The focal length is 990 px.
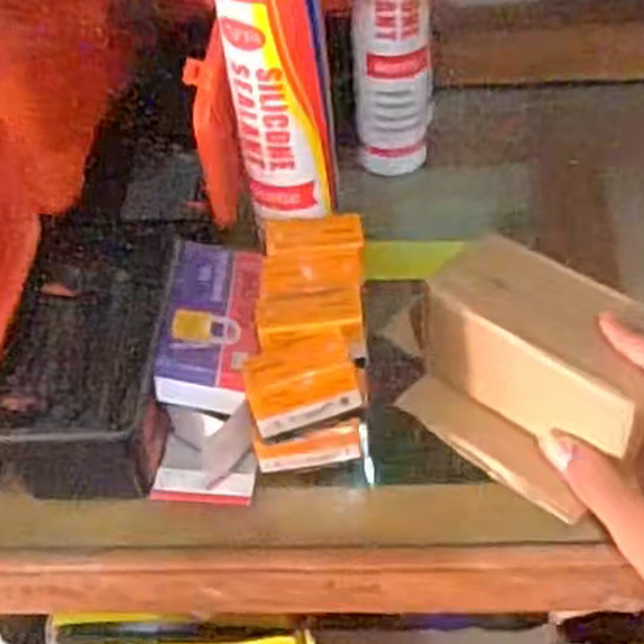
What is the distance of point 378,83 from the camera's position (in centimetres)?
61.2

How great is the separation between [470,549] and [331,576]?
6.9cm

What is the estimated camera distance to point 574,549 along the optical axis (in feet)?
1.522

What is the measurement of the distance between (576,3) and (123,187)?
0.340 m

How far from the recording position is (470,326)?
0.487m

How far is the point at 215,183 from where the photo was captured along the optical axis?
20.76 inches

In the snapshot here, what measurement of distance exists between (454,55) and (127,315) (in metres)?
0.330

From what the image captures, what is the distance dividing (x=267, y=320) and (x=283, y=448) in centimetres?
6.2

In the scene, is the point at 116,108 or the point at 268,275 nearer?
the point at 268,275

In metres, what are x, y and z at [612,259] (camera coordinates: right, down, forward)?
(0.212, -0.046, 0.714)

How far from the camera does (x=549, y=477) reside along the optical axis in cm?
47.7

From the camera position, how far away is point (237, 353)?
492mm

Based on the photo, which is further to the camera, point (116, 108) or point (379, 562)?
point (116, 108)

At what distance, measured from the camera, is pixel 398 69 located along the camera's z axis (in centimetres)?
60.3

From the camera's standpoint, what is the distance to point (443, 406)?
0.510 metres

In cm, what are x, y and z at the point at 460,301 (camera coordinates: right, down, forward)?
(6.9, -1.0, 48.9)

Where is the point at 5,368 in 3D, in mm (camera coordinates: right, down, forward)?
(-156, 23, 496)

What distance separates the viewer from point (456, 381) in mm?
508

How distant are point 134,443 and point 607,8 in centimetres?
44.9

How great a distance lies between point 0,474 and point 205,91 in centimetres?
22.0
